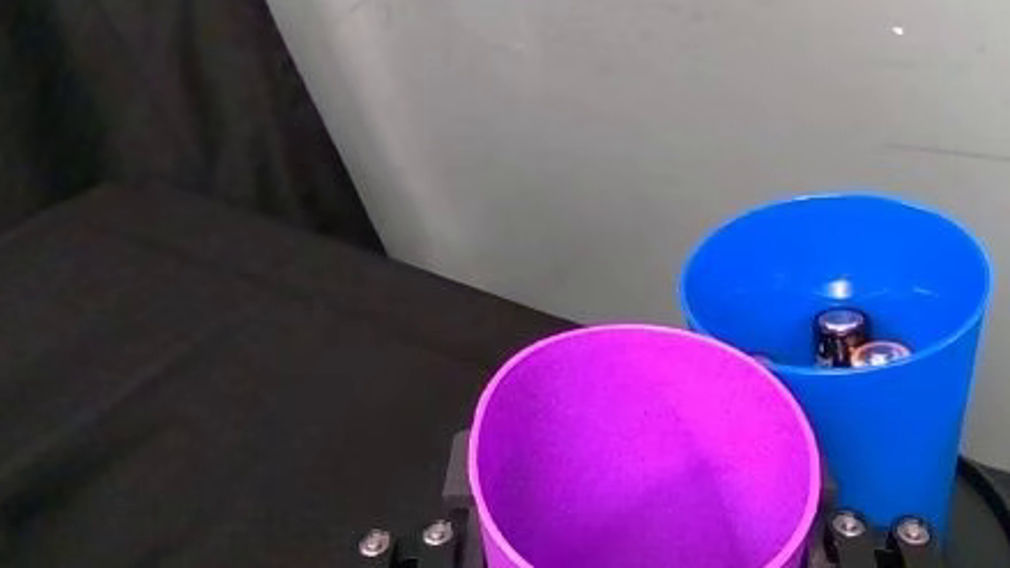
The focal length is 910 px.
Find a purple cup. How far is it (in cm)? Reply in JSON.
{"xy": [645, 463], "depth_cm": 16.2}
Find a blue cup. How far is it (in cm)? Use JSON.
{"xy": [884, 256], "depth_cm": 22.0}
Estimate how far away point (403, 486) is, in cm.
40.9
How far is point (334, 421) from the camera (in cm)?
45.9
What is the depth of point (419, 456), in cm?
42.4
